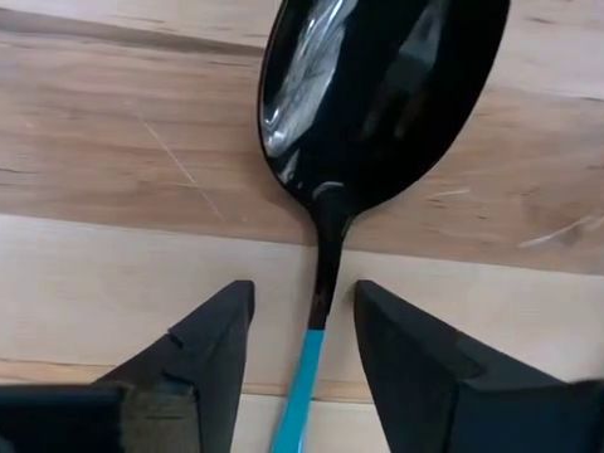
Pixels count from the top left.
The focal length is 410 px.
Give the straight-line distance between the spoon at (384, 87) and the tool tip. Estimated at 5.6 cm.
